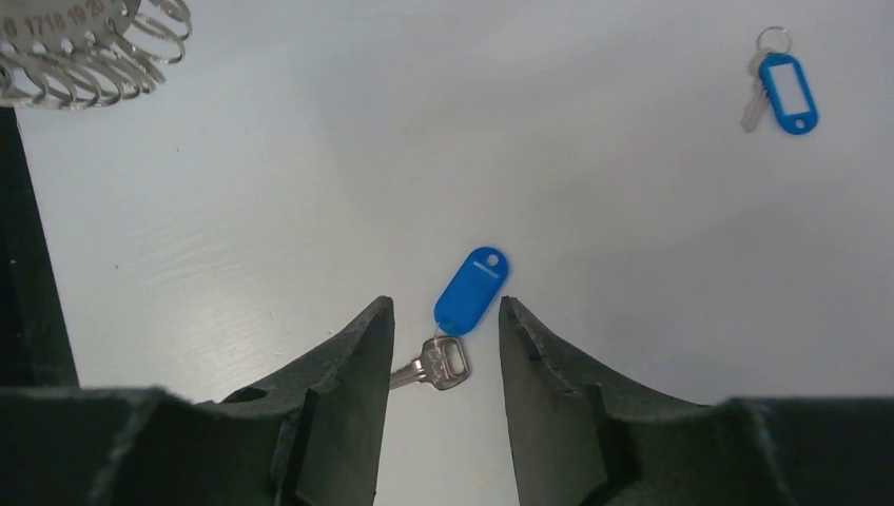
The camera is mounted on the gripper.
Moving the small key at (x=429, y=369) toward the blue tag at (x=475, y=284): up or down, as seen in the picture?
up

Tell me if the fingertips are on the left or right side of the blue tag at (x=475, y=284) as seen in the image.
left

